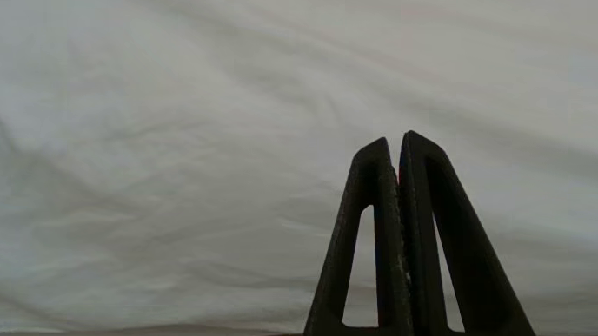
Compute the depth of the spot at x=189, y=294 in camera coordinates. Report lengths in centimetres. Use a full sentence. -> Seen from the camera, the spot at x=189, y=294 lies at a depth of 43.3 centimetres.
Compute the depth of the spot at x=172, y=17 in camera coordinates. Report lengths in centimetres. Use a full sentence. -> Measured from the camera, the spot at x=172, y=17 is 38.8 centimetres away.
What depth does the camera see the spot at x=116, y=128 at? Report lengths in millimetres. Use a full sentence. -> The spot at x=116, y=128 lies at roughly 374 millimetres from the camera.
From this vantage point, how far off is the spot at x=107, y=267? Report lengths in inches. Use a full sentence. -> In this image, the depth of the spot at x=107, y=267 is roughly 16.6 inches.
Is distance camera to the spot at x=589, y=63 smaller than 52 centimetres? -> Yes.
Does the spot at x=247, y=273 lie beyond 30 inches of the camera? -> No.
